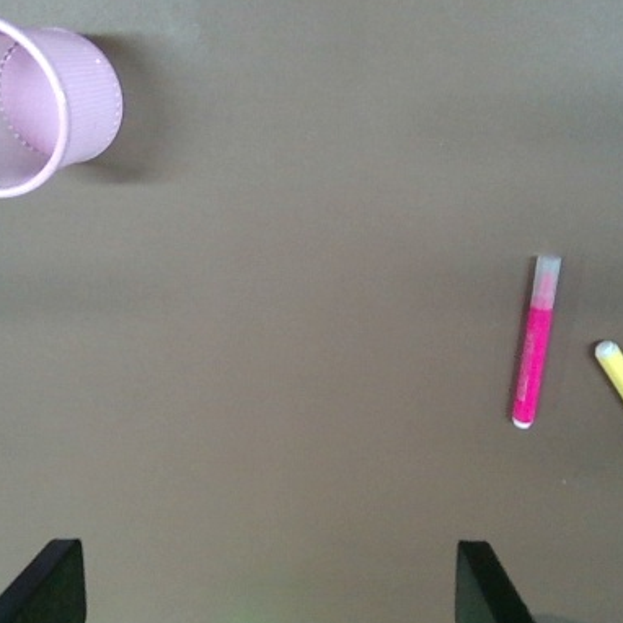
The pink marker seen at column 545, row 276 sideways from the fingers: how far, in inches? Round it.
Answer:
right: 7 inches
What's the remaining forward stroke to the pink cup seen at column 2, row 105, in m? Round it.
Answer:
0.26 meters
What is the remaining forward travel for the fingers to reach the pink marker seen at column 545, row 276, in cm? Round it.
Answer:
27 centimeters
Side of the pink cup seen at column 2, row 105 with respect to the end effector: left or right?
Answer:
left
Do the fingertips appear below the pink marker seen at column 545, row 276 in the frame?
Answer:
yes
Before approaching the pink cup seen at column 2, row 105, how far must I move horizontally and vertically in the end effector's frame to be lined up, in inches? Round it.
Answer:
left: 7 inches, up: 8 inches
